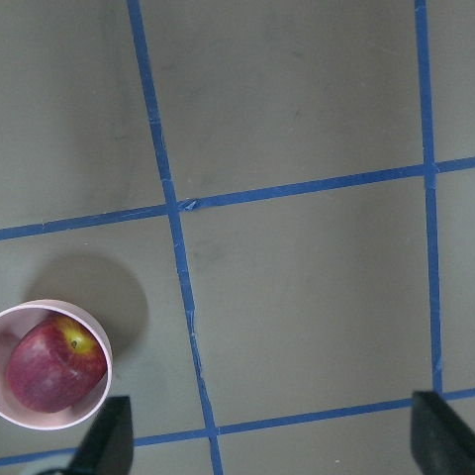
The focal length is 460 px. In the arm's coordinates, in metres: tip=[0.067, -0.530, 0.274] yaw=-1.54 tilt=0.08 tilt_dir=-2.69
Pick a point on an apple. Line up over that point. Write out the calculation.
Apple: at (57, 363)
Spot straight below the gripper: (241, 252)
Gap right in the image ≈ -0.151 m
Gap up in the image ≈ -0.076 m
Image right, in the arm's axes = (cos(yaw), sin(yaw)) = (cos(-1.54), sin(-1.54)) = (0.031, -1.000)
Image up, in the arm's axes = (-sin(yaw), cos(yaw)) = (1.000, 0.031)
Move = gap right · image right + gap up · image up = -0.151 · (0.031, -1.000) + (-0.076) · (1.000, 0.031) = (-0.081, 0.149) m
Target = tip + move = (0.067, -0.530) + (-0.081, 0.149) = (-0.014, -0.381) m
Length of the move = √((-0.081)² + 0.149²) = 0.170 m
Lined up before the move (within 0.02 m)? 0.170 ≥ 0.02, so no
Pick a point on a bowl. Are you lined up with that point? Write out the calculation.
Bowl: at (2, 332)
Spot straight below the gripper: (241, 252)
Gap right in the image ≈ -0.213 m
Gap up in the image ≈ -0.061 m
Image right, in the arm's axes = (cos(yaw), sin(yaw)) = (cos(-1.54), sin(-1.54)) = (0.031, -1.000)
Image up, in the arm's axes = (-sin(yaw), cos(yaw)) = (1.000, 0.031)
Move = gap right · image right + gap up · image up = -0.213 · (0.031, -1.000) + (-0.061) · (1.000, 0.031) = (-0.068, 0.211) m
Target = tip + move = (0.067, -0.530) + (-0.068, 0.211) = (-0.001, -0.319) m
Length of the move = √((-0.068)² + 0.211²) = 0.222 m
Lined up (within 0.02 m)? 0.222 ≥ 0.02, so no
